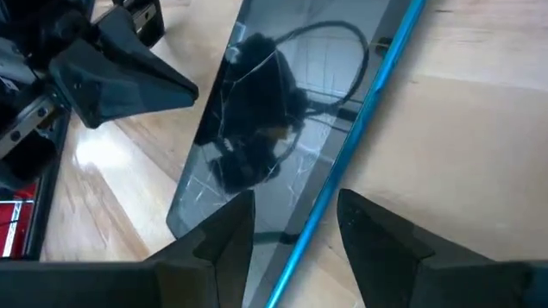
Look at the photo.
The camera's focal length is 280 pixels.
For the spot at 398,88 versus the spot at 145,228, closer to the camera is the spot at 398,88.
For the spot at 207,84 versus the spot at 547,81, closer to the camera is the spot at 547,81.
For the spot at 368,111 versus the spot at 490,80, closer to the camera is the spot at 490,80.
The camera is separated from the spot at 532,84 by 8.8 centimeters.
